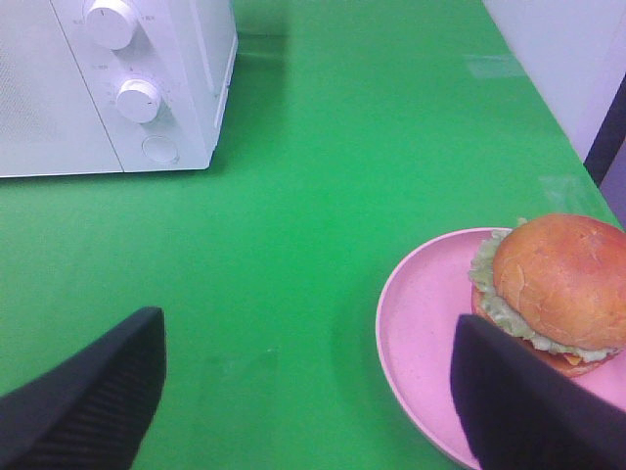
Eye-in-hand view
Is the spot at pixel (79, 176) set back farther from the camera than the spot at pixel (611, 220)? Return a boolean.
true
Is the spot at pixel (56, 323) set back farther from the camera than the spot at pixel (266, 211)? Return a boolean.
false
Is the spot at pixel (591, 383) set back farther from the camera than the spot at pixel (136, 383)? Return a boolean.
true
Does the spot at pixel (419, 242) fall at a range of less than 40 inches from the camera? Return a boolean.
true
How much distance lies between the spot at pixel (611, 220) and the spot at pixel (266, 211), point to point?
12.8 inches
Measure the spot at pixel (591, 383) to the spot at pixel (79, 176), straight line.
20.2 inches
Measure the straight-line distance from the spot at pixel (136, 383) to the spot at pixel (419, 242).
14.9 inches
